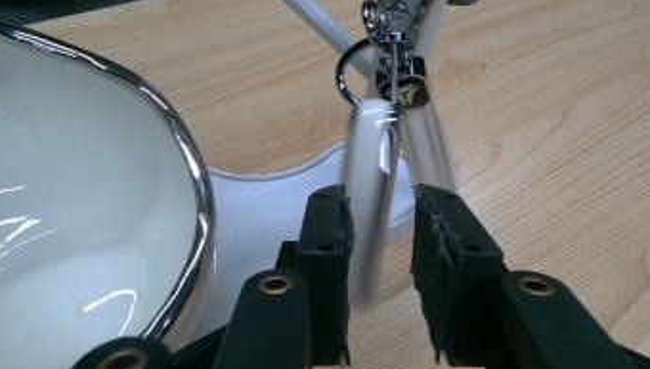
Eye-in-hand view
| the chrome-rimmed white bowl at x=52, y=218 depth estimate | 166 millimeters. |
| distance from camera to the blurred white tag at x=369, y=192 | 99 millimeters. |
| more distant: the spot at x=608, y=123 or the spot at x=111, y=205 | The spot at x=608, y=123. |
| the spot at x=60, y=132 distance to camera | 155 millimeters. |
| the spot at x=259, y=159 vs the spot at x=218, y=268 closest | The spot at x=218, y=268. |
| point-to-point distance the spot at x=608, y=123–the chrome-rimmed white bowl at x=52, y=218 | 317 millimeters. |
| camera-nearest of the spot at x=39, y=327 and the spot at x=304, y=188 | The spot at x=39, y=327. |
